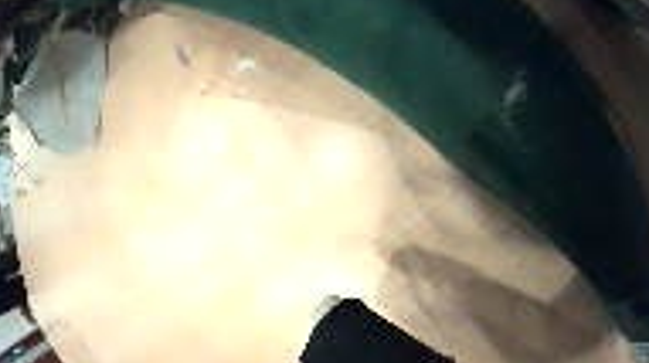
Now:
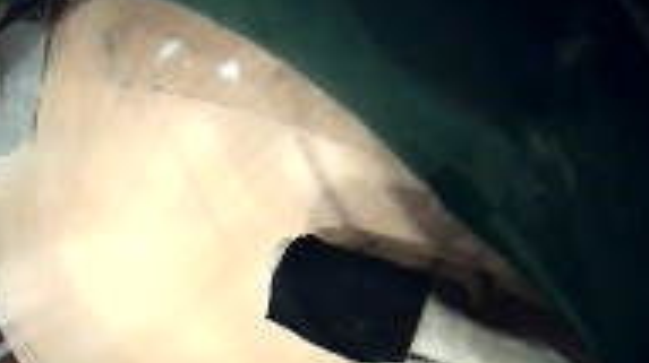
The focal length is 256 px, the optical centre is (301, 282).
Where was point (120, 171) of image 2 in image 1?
[199, 173]
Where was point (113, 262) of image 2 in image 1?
[187, 256]
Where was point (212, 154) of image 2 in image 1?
[295, 158]
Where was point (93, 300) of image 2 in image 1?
[159, 292]
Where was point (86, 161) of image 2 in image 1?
[158, 163]
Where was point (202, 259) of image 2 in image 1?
[282, 249]
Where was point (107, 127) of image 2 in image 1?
[181, 132]
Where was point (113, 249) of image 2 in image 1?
[188, 243]
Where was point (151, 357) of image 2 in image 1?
[218, 343]
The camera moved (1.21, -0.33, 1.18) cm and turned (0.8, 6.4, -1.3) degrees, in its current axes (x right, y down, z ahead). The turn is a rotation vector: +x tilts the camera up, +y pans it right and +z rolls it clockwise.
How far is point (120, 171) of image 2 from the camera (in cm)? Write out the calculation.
Match in image 1: (199, 173)
Lens distortion: too large to triangulate
Estimated depth ~ 6.2 cm
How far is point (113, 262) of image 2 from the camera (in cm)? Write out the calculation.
Match in image 1: (187, 256)
Lens distortion: too large to triangulate
Estimated depth ~ 7.9 cm
